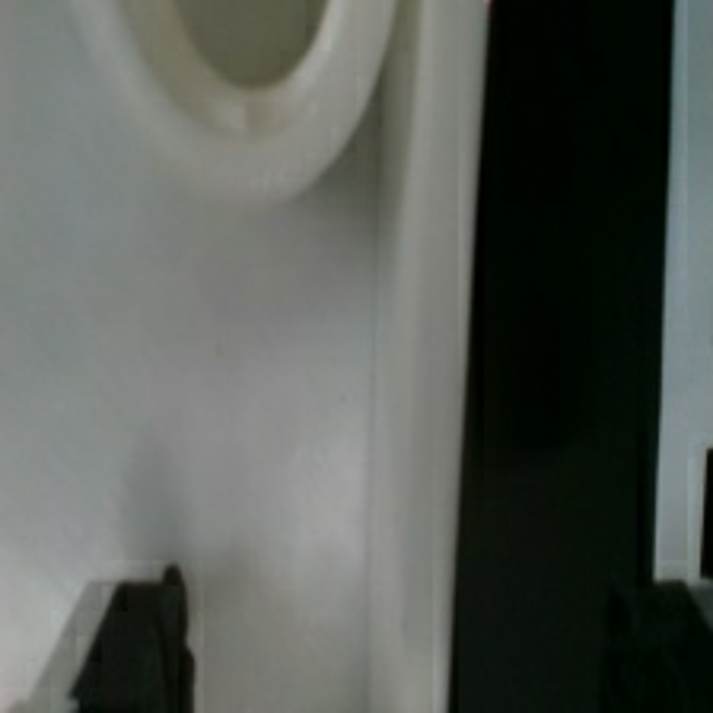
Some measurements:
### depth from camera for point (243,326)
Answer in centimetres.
I'd estimate 8.8cm.

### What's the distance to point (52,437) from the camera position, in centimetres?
Its depth is about 8.7cm.

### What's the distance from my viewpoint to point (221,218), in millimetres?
84mm from the camera.

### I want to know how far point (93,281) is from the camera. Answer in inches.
3.3in.

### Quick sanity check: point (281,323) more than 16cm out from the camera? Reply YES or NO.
NO

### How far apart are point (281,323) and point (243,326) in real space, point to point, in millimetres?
Looks like 7mm.

